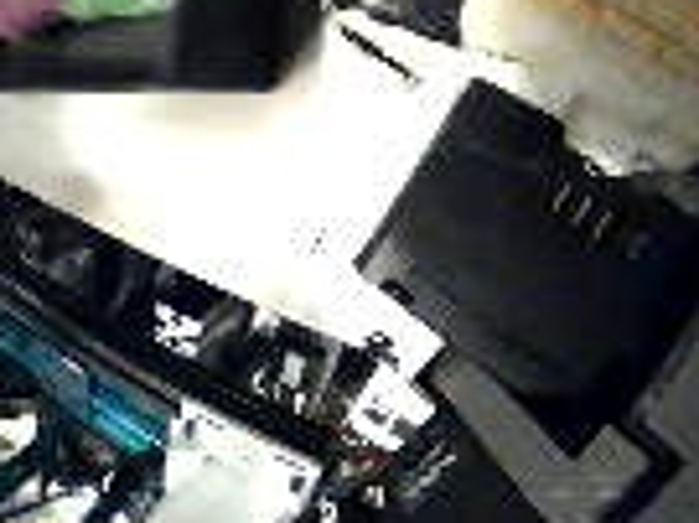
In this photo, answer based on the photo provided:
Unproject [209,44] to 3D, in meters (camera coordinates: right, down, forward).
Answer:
(-0.065, -0.109, 0.167)

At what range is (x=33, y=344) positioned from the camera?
380mm

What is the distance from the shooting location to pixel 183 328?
366 mm

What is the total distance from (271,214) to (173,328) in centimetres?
16.7

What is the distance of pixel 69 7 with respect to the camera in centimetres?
21.7

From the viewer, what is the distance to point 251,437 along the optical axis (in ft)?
1.04

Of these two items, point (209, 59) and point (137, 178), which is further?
point (137, 178)

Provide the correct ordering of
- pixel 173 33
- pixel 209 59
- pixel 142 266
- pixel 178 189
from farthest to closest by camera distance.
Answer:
pixel 142 266 > pixel 178 189 > pixel 209 59 > pixel 173 33

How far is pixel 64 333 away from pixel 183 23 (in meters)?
0.39

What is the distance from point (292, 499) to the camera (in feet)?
1.09

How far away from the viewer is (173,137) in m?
0.31

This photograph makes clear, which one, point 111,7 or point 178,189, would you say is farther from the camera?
point 178,189

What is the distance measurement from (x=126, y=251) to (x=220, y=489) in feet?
1.95

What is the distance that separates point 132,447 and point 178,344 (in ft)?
0.53

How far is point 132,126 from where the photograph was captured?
12.28 inches

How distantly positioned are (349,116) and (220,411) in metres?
0.27

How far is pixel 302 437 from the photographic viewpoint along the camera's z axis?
340mm

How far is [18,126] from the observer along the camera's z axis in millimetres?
346

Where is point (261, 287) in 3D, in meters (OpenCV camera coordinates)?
(-0.076, 0.024, 0.339)

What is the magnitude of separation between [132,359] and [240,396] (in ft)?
0.38

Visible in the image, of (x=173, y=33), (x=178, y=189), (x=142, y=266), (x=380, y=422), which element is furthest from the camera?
(x=380, y=422)

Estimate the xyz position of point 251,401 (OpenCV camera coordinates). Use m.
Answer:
(-0.088, 0.135, 0.359)

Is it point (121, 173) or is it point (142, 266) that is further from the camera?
point (142, 266)
